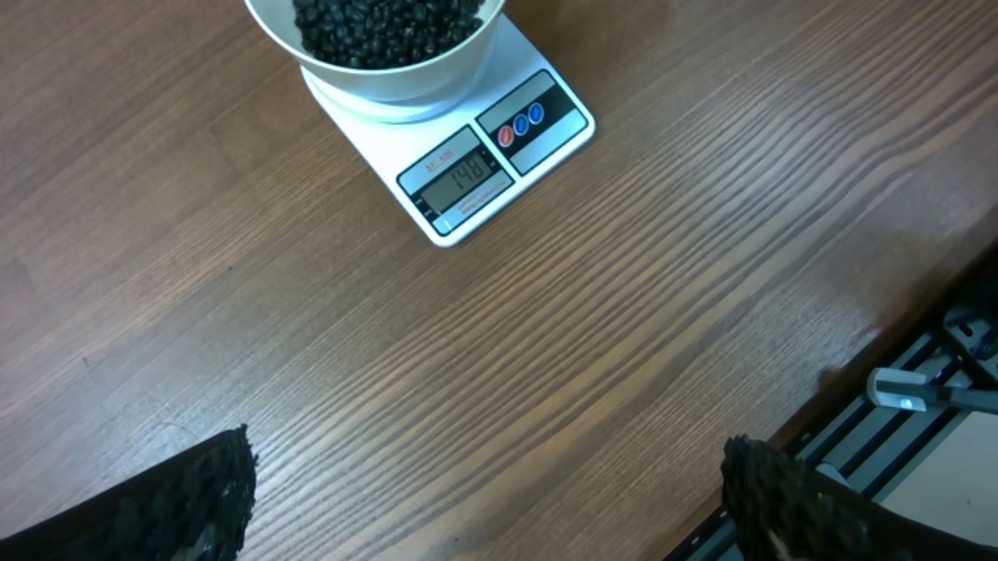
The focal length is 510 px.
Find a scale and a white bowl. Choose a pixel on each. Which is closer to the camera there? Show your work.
Scale: at (459, 150), depth ≈ 36.4 cm
White bowl: at (396, 84), depth ≈ 30.1 cm
Comparison: 30.1 < 36.4
Closer: white bowl
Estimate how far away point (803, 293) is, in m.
0.38
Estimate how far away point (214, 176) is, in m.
0.38
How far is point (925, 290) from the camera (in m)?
0.38
